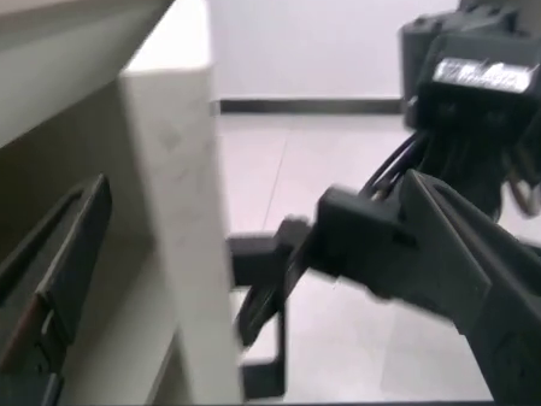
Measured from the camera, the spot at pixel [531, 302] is 7.9 cm away.
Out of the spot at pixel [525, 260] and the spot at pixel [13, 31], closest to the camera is the spot at pixel [525, 260].
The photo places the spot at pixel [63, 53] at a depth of 22.4 cm.
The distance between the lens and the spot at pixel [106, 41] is 27.0 cm.
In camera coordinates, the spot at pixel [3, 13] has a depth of 16.4 cm.
